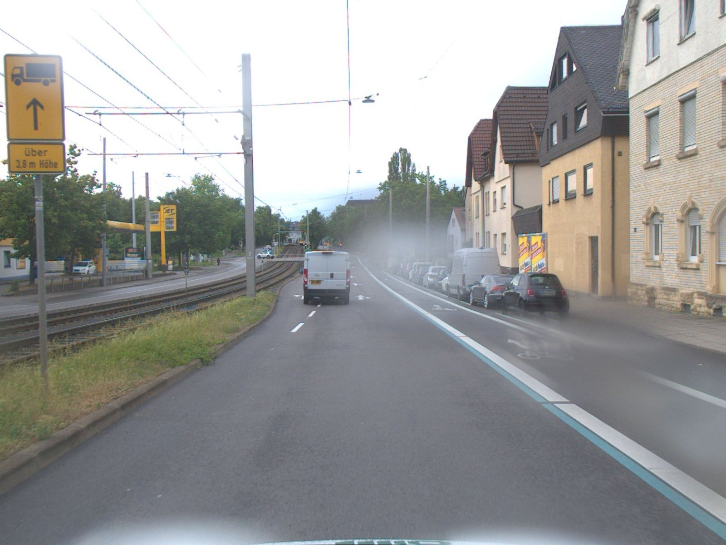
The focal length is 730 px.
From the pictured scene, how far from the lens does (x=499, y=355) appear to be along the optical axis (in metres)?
13.4

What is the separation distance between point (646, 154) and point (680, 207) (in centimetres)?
346

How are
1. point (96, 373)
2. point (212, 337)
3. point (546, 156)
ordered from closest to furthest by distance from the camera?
point (96, 373)
point (212, 337)
point (546, 156)

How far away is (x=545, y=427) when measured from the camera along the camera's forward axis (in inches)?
291

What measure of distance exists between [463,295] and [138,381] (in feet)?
94.9

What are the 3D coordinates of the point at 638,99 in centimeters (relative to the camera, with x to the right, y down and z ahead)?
(1016, -609, 2713)

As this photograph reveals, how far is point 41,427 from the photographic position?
20.8 ft

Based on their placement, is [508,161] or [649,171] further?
[508,161]

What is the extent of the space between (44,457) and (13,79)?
429cm

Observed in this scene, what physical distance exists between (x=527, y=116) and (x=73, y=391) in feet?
156

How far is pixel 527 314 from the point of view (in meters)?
24.8

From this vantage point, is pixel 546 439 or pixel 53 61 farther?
pixel 53 61

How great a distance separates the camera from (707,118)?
21690 mm

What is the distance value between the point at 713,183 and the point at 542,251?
21.6m

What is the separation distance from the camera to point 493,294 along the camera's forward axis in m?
30.1

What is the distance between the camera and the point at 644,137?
87.0ft

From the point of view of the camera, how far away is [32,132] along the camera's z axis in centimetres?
797

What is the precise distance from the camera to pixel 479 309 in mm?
29375

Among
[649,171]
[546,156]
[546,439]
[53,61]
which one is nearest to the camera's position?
[546,439]

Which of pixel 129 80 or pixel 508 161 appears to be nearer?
pixel 129 80

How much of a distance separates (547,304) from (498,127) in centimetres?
3170

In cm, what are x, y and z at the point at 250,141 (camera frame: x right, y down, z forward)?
(-442, -490, 2864)

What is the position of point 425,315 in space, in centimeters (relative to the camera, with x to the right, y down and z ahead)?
(214, 140, 2499)
